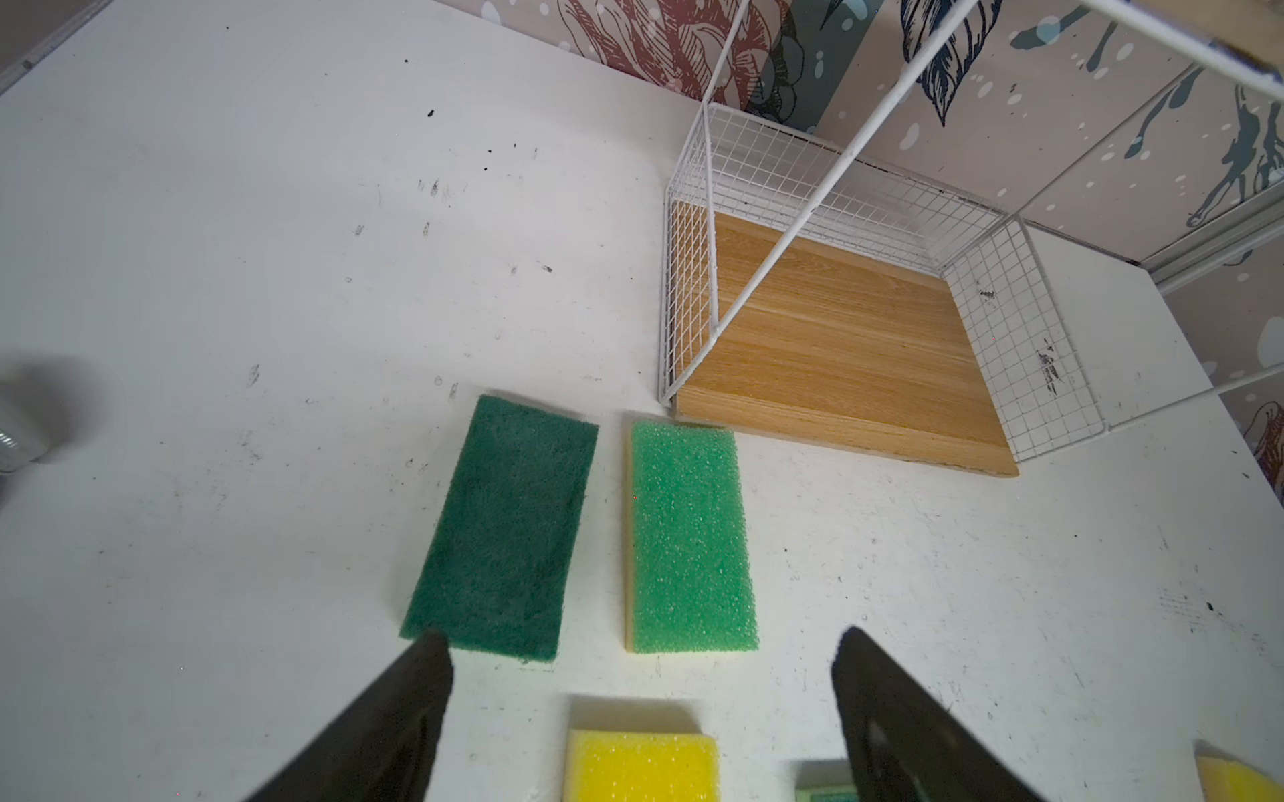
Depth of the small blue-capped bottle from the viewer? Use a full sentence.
I can't spot any small blue-capped bottle.
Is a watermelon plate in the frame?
no
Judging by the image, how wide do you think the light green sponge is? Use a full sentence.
Edge to edge, the light green sponge spans 7.2 centimetres.
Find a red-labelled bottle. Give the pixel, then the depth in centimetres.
I don't see a red-labelled bottle.
